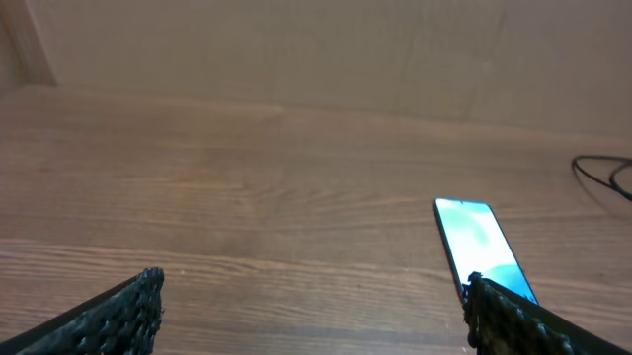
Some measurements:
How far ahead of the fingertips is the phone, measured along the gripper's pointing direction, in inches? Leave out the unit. 8.6
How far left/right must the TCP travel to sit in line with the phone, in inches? right by 7.3
